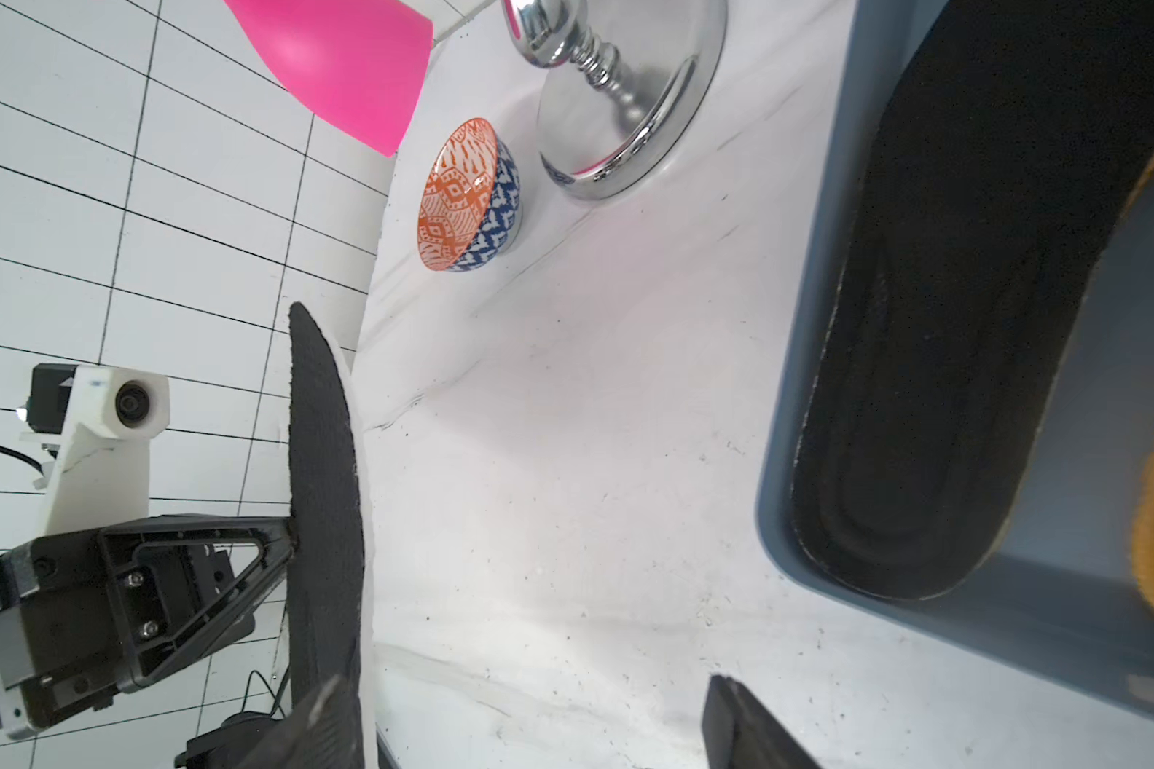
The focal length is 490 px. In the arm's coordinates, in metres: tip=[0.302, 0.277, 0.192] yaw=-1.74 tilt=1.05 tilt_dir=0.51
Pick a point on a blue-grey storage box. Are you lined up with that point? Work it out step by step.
Blue-grey storage box: at (1050, 609)
Where the gripper would land if it went straight down: (836, 641)
Gap right in the picture ~ 0.067 m
Gap up in the picture ~ 0.016 m
Picture right, in the arm's axes = (cos(yaw), sin(yaw)) = (cos(-1.74), sin(-1.74)) = (-0.168, -0.986)
Picture up, in the arm's axes = (-sin(yaw), cos(yaw)) = (0.986, -0.168)
Move = gap right * picture right + gap up * picture up = 0.067 * (-0.168, -0.986) + 0.016 * (0.986, -0.168) = (0.005, -0.069) m
Target = tip + move = (0.302, 0.277) + (0.005, -0.069) = (0.307, 0.208) m
Length of the move = sqrt(0.005**2 + (-0.069)**2) = 0.069 m
Lined up (within 0.02 m)? 0.069 >= 0.02, so no
